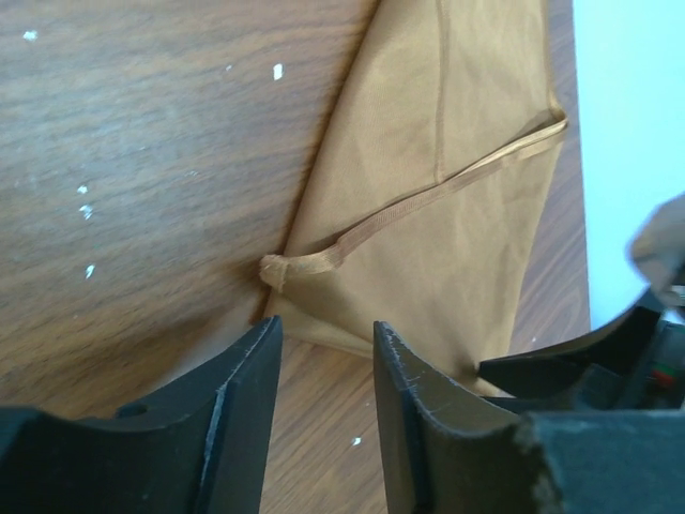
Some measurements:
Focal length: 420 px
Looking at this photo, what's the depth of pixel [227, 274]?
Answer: About 17.1 cm
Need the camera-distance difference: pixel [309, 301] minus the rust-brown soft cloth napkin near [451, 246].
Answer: About -9.1 cm
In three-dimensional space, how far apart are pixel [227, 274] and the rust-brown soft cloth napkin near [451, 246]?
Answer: About 16.2 cm
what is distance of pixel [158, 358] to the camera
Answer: About 15.5 cm
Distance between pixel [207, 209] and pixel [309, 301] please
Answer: About 6.0 cm
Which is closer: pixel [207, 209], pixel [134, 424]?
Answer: Pixel [134, 424]
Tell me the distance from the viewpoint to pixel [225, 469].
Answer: About 7.8 cm
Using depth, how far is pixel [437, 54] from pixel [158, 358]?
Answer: About 20.6 cm
